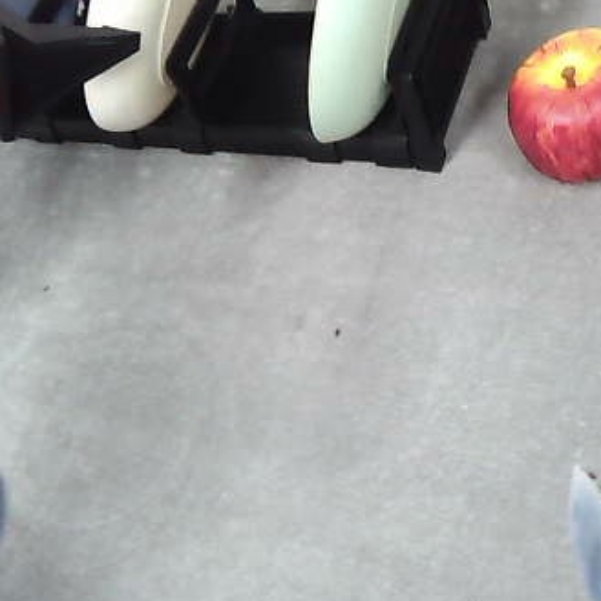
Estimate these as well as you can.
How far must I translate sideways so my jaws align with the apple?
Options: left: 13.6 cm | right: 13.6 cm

right: 13.6 cm

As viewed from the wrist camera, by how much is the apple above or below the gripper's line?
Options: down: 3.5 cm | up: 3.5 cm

up: 3.5 cm

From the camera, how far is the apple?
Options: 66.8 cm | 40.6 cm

40.6 cm

